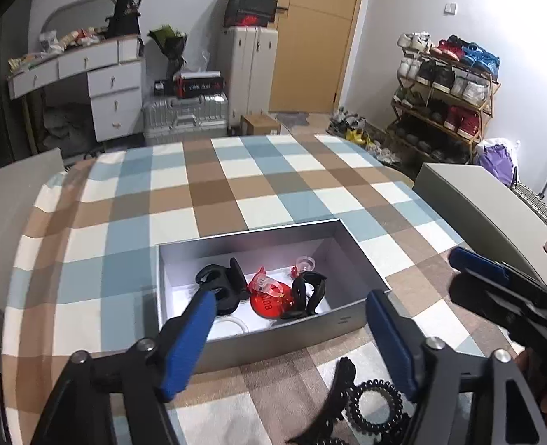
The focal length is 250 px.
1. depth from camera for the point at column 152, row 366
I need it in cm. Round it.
Around 6 cm.
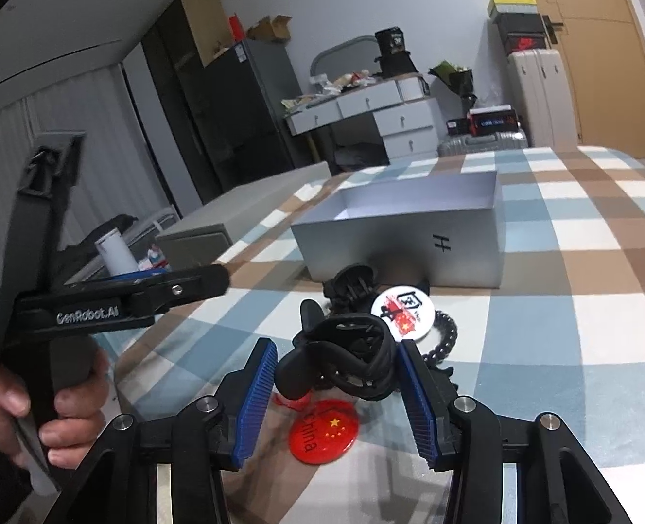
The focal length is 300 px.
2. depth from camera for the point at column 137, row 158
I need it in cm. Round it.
Around 284 cm.
